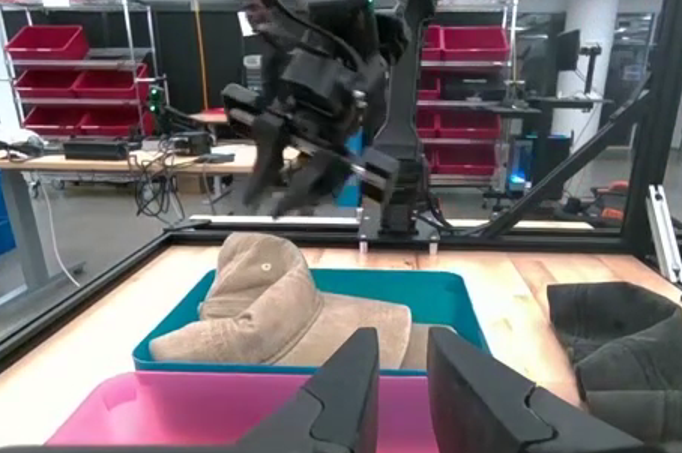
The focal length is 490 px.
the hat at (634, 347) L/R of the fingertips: right
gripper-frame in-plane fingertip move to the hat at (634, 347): right by 8.0 in; down by 5.2 in
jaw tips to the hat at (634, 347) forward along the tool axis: 9.4 in
